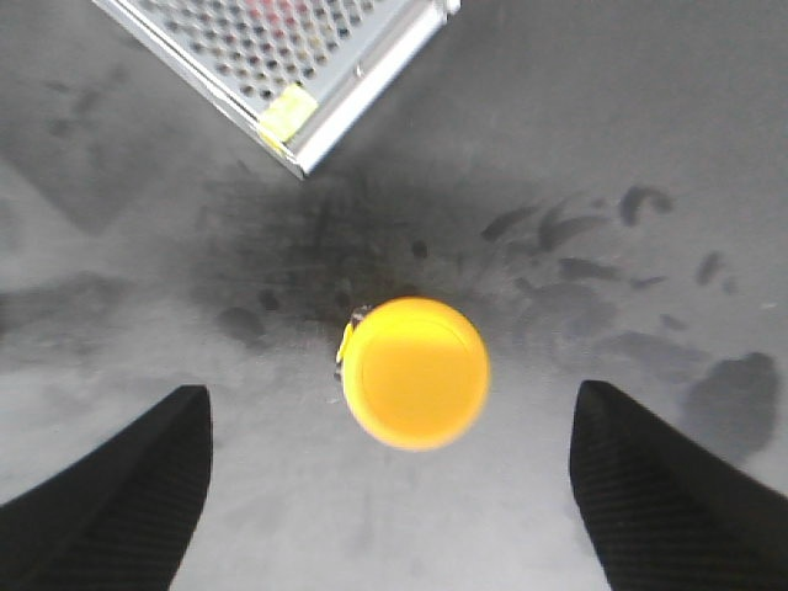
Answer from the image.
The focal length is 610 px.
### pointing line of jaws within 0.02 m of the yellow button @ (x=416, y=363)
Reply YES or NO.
YES

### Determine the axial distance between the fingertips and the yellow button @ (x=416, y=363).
Looking down the gripper's axis, the fingertips are behind the yellow button @ (x=416, y=363) by 3.8 cm.

